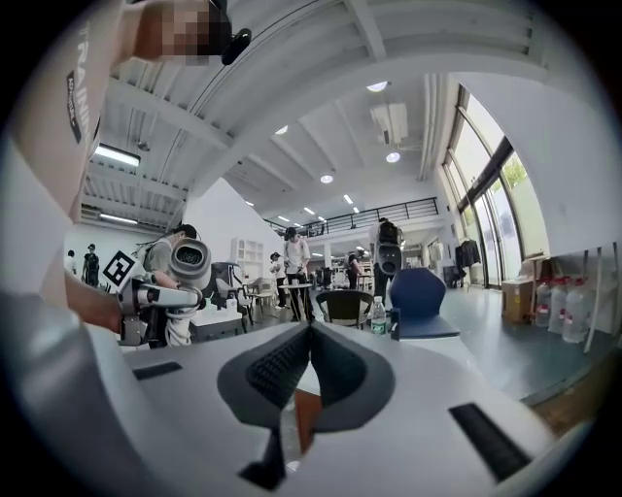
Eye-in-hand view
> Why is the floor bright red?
It isn't red; it's grey.
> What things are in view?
Gripper jaws, chairs, bottles, people, windows, ceiling lights, a railing
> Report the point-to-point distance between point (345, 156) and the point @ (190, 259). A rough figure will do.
755cm
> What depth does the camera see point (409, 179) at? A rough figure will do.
577cm
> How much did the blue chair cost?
I can't tell the chair's price from a photo.
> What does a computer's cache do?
It keeps frequently used data close at hand so it can be accessed faster.
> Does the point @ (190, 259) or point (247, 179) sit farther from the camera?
Point (247, 179)
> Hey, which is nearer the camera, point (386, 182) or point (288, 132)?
Point (288, 132)
